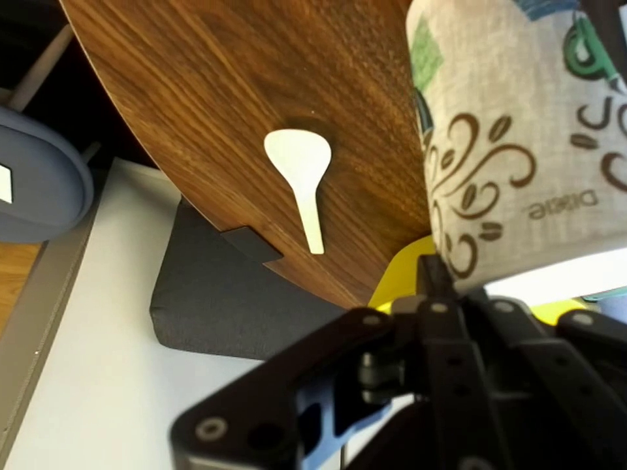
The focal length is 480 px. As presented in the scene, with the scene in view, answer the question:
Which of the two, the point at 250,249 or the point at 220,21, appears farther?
the point at 250,249

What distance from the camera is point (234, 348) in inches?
63.00

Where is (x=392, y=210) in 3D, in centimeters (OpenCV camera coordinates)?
(5.6, -1.7, 33.1)

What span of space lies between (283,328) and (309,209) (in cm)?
123.4

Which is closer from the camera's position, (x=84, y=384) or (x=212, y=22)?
(x=212, y=22)

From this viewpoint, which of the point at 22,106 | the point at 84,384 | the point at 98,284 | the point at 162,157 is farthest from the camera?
the point at 98,284

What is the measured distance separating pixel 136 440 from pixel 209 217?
1446 mm

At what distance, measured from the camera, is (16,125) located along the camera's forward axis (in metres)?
1.298

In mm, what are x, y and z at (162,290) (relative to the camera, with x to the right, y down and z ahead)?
(-441, 162, 1453)

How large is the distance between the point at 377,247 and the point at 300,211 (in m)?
0.082

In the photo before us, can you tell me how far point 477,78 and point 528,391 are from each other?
9.5 cm

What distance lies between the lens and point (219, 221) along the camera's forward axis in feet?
1.188

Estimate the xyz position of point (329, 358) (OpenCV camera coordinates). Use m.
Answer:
(0.004, 0.027, 0.104)

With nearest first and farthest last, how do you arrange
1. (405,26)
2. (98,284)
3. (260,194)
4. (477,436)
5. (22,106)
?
1. (477,436)
2. (405,26)
3. (260,194)
4. (22,106)
5. (98,284)

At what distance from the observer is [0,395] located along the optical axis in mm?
1518

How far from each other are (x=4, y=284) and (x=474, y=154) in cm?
198.5

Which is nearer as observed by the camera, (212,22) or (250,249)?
(212,22)

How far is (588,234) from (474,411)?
0.063m

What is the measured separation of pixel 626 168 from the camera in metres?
0.119

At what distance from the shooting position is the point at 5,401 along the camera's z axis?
4.963 ft

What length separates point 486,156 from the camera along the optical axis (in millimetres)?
135

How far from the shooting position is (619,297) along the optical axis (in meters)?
0.393

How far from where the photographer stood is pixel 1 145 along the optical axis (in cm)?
136.2
